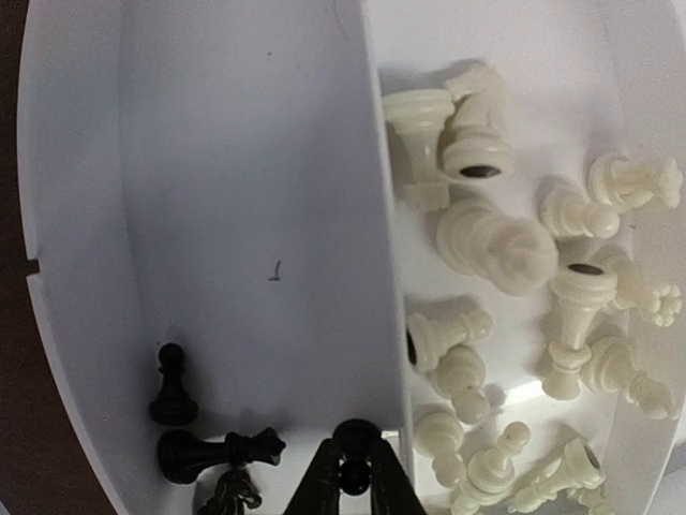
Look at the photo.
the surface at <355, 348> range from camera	9.9 centimetres
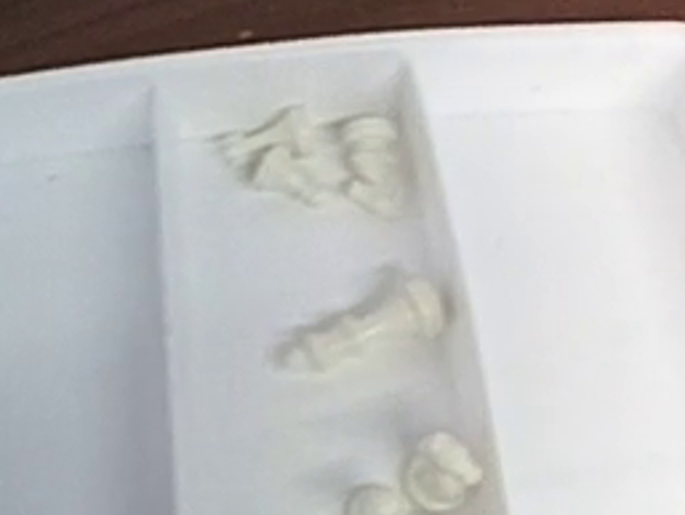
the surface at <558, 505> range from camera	24.3 centimetres
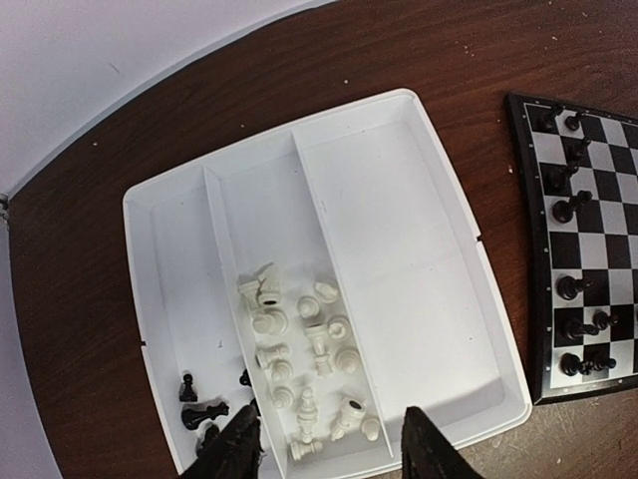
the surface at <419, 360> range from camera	24.1 centimetres
